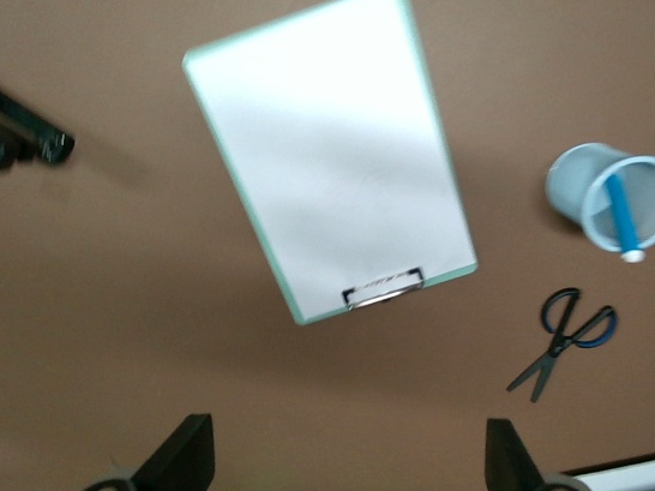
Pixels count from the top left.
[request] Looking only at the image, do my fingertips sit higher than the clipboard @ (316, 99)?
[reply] No.
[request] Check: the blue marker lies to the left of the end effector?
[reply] no
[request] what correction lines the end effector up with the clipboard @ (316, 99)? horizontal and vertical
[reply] The offset is 2 inches to the left and 7 inches up.
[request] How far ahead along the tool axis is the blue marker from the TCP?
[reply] Approx. 11 inches.
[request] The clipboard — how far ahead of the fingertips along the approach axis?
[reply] 13 inches from the fingertips.
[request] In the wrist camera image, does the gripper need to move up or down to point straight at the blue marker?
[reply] Direction: up.
